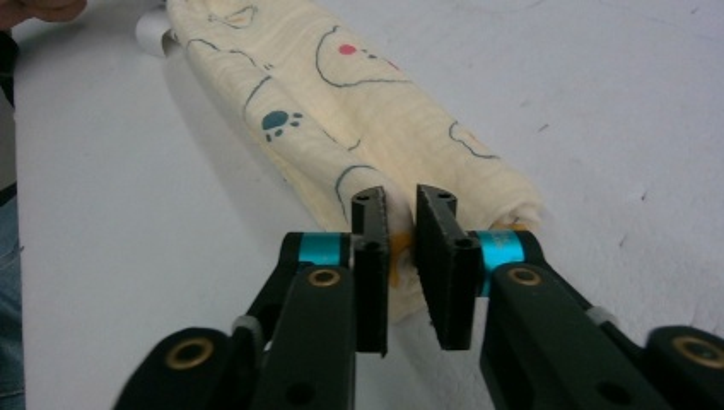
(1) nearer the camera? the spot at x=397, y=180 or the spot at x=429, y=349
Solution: spot at x=429, y=349
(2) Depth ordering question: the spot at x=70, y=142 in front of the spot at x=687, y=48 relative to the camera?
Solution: no
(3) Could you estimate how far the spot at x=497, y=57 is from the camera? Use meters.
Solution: 0.172
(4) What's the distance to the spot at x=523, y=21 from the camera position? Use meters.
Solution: 0.181
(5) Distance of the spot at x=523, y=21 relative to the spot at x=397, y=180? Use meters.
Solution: 0.113
